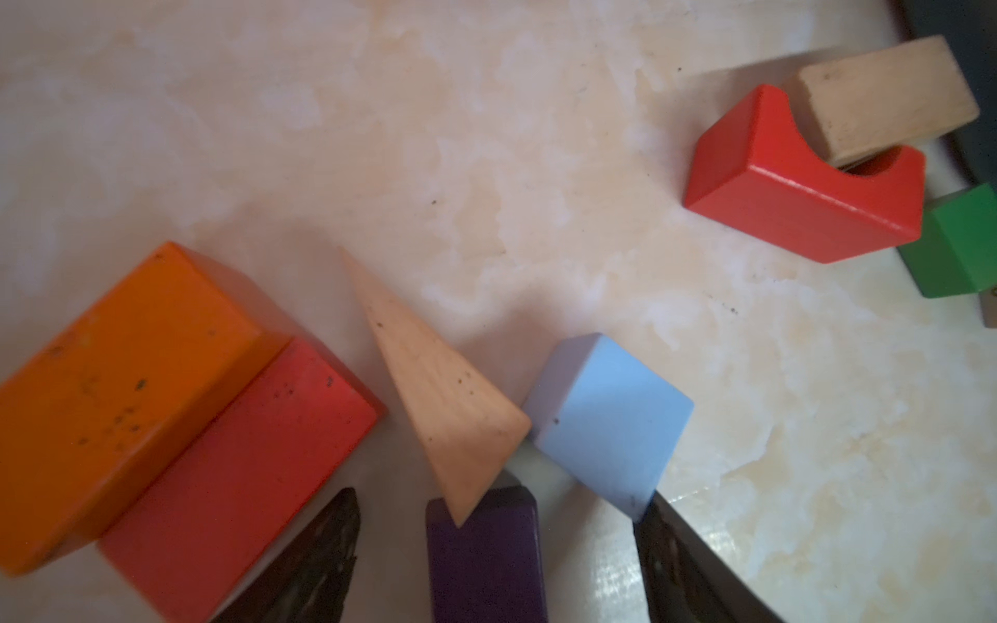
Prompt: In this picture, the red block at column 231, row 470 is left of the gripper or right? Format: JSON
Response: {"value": "left"}

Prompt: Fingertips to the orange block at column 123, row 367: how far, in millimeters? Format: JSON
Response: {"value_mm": 88}

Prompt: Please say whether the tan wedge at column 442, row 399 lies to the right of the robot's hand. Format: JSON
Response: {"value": false}

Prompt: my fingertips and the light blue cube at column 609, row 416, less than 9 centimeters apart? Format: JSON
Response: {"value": true}

